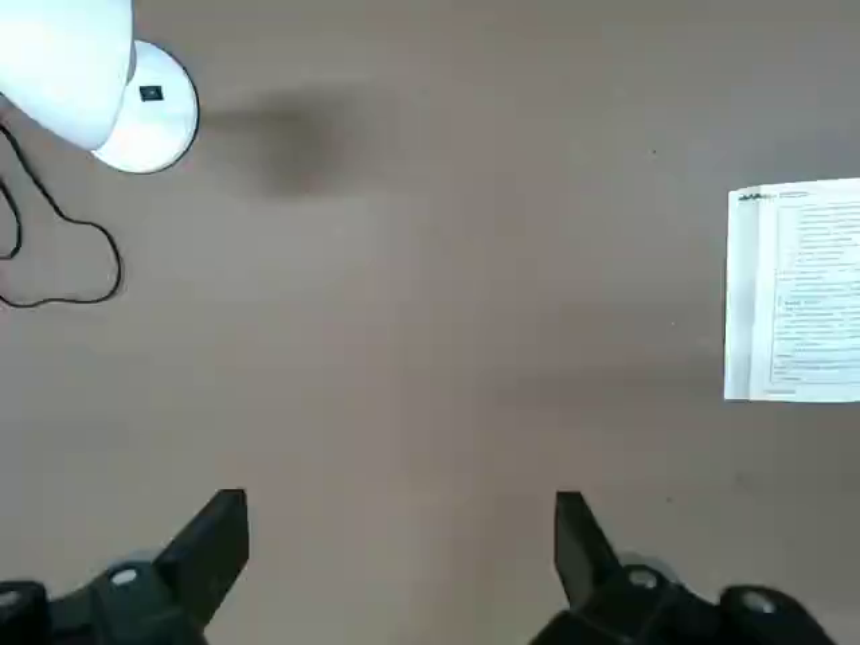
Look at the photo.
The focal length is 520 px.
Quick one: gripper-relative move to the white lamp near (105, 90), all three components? 19.3 cm left, 17.4 cm up and 17.6 cm forward
